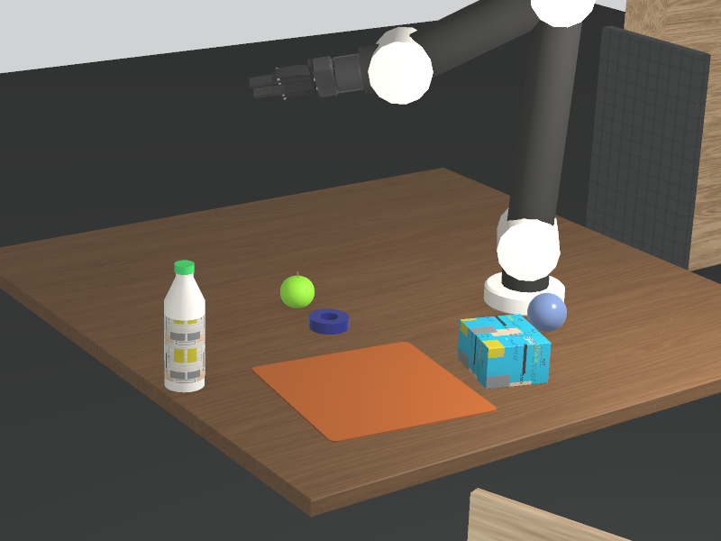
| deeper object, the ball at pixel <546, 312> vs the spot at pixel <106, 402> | The spot at pixel <106, 402>. |
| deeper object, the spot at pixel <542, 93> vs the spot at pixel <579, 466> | The spot at pixel <579, 466>. |
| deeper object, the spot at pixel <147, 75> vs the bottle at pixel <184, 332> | The spot at pixel <147, 75>. |
